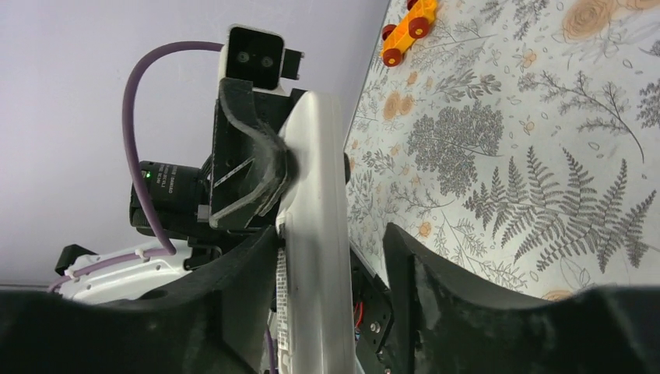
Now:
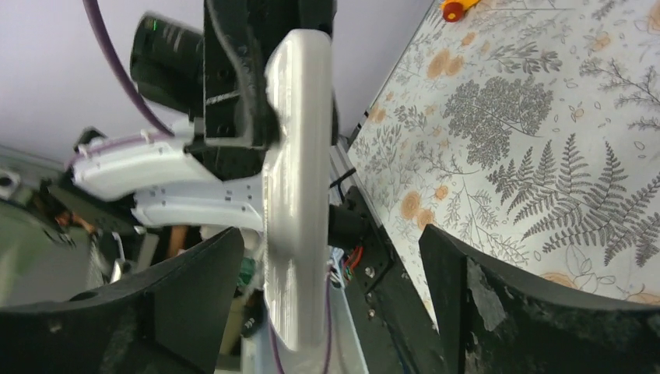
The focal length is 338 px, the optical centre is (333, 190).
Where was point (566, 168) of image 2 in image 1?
[534, 181]
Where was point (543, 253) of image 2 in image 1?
[539, 272]
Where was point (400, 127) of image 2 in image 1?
[371, 172]
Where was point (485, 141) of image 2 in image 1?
[452, 170]
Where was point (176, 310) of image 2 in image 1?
on the gripper
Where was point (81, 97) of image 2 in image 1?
[50, 212]
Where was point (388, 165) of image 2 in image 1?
[369, 212]
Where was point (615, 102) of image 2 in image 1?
[559, 110]
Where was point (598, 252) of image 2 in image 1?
[592, 260]
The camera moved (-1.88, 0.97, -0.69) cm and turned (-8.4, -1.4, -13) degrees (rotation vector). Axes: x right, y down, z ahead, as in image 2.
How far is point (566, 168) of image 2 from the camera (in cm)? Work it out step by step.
Same point in image 1: (534, 181)
Lens distortion: small
Corrected for the turn = (534, 181) rotated by (8.4, 1.4, 13) degrees = (549, 178)
Shift in x = 549 − 566 = -17 px
Pixels from centre = 549 − 333 = 216 px
Depth = (focal length × move right − pixels from centre × move ahead) / shift = (338 × (-1.88) − 216 × (-0.69)) / (-17) = (-635.44 − (-149.04)) / (-17) = -486.4 / (-17) = 28.6 cm
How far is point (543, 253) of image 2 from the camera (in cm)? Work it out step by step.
Same point in image 1: (539, 272)
Lens distortion: small
Corrected for the turn = (539, 272) rotated by (8.4, 1.4, 13) degrees = (525, 266)
Shift in x = 525 − 543 = -18 px
Pixels from centre = 525 − 333 = 192 px
Depth = (focal length × move right − pixels from centre × move ahead) / shift = (338 × (-1.88) − 192 × (-0.69)) / (-18) = (-635.44 − (-132.48)) / (-18) = -502.96 / (-18) = 27.9 cm
